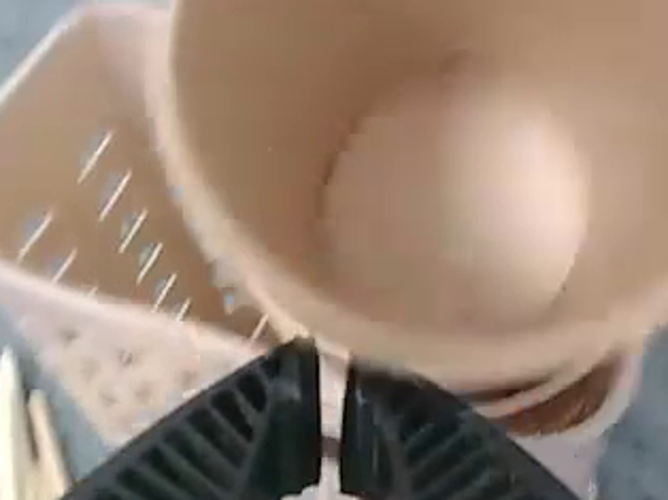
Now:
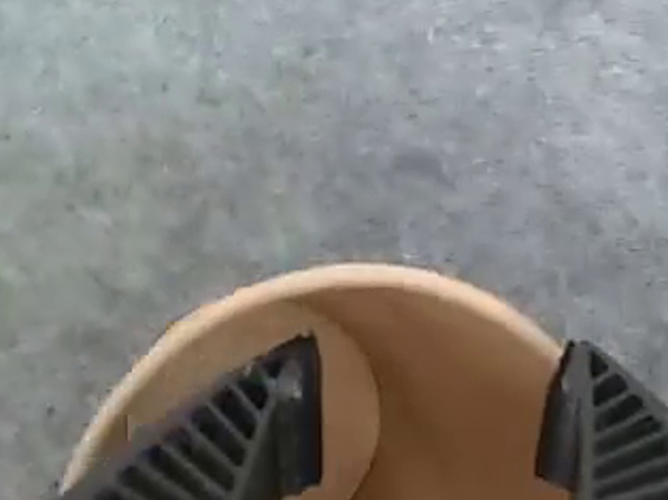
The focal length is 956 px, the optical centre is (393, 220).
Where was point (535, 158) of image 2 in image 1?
out of view
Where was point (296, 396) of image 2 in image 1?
on the gripper
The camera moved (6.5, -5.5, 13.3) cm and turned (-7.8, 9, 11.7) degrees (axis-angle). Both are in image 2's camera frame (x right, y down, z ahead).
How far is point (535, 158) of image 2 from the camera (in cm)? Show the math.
Same point in image 1: out of view, so can't triangulate
Estimated depth: about 24.3 cm
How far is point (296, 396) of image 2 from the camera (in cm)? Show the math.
Same point in image 1: it moves with the camera, so can't triangulate
Estimated depth: about 12.1 cm
